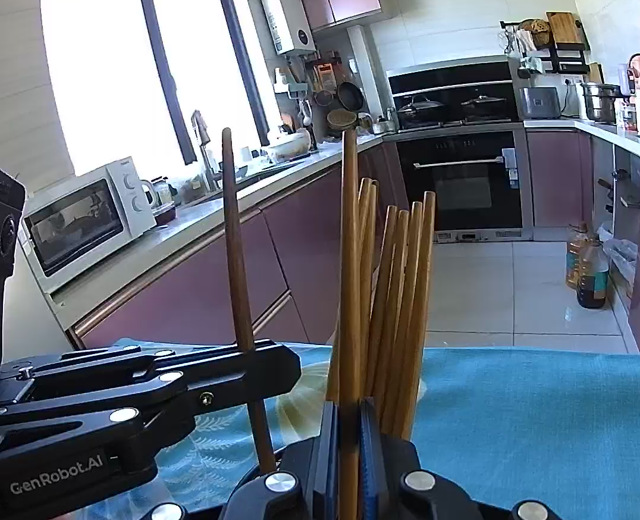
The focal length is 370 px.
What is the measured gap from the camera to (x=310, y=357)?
35.3 cm

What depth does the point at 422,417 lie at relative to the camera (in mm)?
254

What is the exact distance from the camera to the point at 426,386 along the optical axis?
0.279 meters

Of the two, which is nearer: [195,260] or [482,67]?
[195,260]

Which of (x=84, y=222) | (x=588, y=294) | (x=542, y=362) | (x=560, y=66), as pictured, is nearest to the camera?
(x=542, y=362)

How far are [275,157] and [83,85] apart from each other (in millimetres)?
1193

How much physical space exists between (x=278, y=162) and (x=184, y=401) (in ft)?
6.892

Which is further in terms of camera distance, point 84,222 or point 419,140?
point 419,140

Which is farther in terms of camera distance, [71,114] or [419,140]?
[419,140]

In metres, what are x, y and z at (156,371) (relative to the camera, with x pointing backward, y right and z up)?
(-0.117, -0.060, -0.038)

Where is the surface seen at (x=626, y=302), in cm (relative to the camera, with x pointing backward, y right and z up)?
(-111.9, 126.2, -11.4)

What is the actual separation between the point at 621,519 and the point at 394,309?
0.199 meters

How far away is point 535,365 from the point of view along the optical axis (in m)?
0.254

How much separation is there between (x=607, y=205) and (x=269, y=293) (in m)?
1.593

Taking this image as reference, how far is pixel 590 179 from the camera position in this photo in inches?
65.35

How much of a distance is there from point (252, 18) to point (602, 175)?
7.519 feet

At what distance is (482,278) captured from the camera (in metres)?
1.858

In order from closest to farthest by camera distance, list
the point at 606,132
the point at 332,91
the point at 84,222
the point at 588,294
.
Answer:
1. the point at 84,222
2. the point at 606,132
3. the point at 588,294
4. the point at 332,91

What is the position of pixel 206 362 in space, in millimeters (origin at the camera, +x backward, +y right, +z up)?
(-114, -38, -33)

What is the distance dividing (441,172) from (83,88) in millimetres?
2055

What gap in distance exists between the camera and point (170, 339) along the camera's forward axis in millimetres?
831

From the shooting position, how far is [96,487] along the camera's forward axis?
63 mm

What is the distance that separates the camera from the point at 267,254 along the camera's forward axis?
121.7cm
